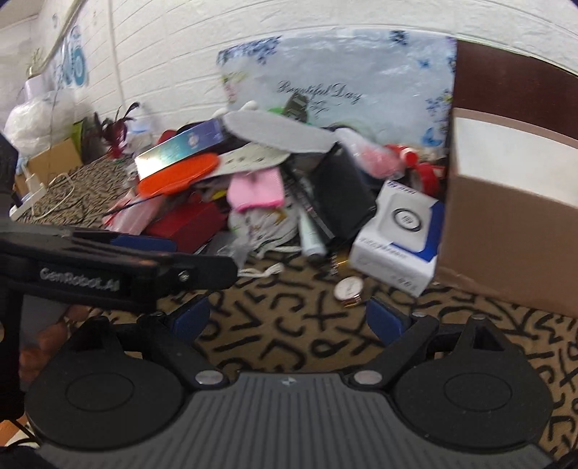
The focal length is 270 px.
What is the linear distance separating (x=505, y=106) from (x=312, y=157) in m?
0.32

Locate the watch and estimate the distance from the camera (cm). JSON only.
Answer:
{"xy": [348, 288], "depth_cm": 23.1}

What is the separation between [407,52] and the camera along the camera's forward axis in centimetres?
31.7

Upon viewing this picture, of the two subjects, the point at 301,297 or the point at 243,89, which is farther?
the point at 243,89

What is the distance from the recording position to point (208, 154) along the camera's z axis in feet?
1.12

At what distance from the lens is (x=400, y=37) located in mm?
308

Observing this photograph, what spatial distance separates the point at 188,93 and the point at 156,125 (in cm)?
20.6

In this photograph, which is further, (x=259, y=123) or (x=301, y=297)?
(x=259, y=123)

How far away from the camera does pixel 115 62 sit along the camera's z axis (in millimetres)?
674

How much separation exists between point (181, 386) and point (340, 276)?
0.21 m

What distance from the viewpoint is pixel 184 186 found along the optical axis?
0.958ft

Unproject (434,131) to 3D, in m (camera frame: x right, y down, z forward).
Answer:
(0.232, -0.171, 0.369)

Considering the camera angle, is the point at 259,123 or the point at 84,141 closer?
the point at 259,123

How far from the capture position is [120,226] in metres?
0.28

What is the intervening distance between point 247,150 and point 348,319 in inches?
8.87

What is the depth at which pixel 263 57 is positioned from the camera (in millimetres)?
443

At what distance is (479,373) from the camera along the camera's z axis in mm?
49

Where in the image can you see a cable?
(73,188)

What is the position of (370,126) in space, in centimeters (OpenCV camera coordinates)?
(13.9, -19.3, 42.7)
